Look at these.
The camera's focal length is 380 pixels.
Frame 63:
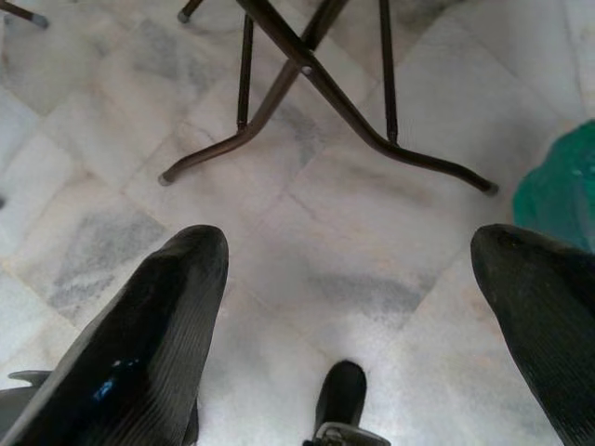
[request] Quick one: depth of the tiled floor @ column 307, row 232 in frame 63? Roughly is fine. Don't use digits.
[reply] twenty-seven inches
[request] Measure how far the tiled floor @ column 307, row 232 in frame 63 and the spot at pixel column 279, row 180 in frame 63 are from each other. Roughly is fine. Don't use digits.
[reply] five inches
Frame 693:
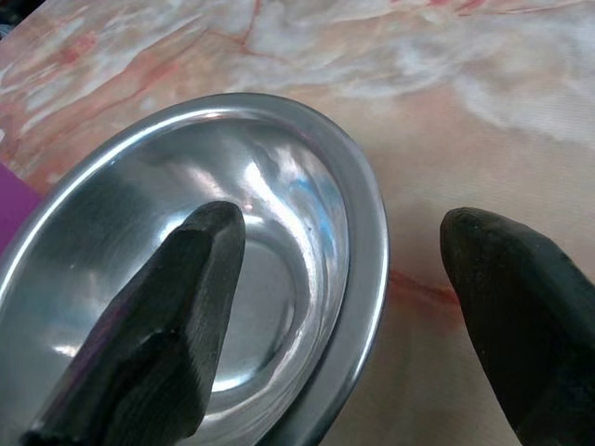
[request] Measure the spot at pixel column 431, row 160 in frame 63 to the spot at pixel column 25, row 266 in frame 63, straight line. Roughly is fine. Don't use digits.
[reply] thirty-one inches
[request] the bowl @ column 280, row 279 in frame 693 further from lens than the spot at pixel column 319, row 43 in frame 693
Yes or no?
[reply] no
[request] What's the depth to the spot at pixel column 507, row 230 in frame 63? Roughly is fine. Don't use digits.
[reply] three inches
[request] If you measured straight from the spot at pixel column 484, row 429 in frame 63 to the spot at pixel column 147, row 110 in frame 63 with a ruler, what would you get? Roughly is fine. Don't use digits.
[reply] thirty-five inches
